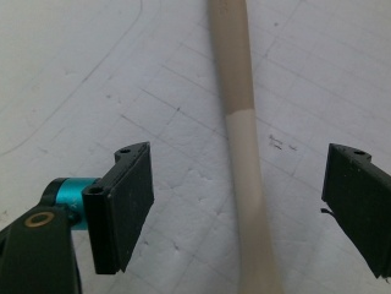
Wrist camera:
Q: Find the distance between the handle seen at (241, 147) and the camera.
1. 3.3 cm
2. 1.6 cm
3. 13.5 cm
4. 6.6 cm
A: 3
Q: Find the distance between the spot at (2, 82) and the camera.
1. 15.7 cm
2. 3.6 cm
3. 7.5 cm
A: 1
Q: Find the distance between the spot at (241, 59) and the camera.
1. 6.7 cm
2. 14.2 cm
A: 2
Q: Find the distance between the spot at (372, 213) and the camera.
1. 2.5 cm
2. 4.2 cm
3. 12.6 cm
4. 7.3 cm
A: 4
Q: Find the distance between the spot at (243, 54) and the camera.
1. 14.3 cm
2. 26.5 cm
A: 1
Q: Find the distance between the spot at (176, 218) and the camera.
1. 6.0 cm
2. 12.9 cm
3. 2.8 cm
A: 2
